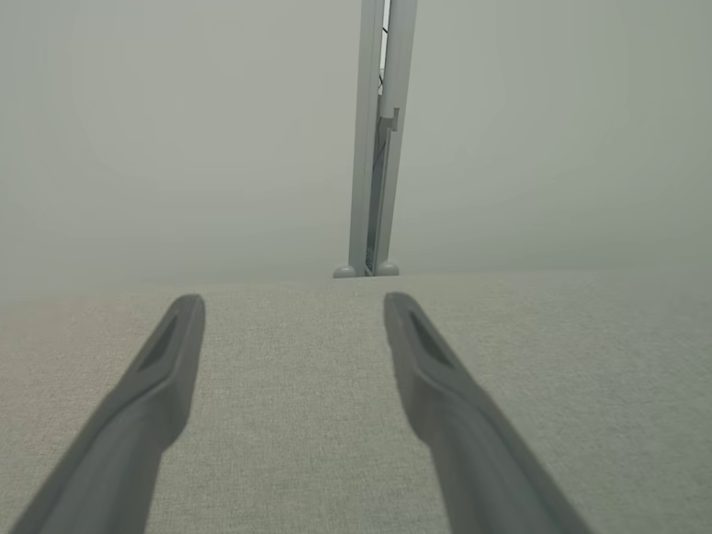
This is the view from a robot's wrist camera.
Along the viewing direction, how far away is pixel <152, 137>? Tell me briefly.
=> Looks like 26.0 inches.
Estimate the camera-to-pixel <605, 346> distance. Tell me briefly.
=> The camera is 15.6 inches from pixel <605, 346>.
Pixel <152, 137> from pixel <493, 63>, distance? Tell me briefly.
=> Roughly 20.8 inches in a straight line.
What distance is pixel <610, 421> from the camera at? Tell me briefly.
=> Approximately 12.5 inches.
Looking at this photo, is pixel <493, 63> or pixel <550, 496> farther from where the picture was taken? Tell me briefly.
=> Pixel <493, 63>, I'd say.
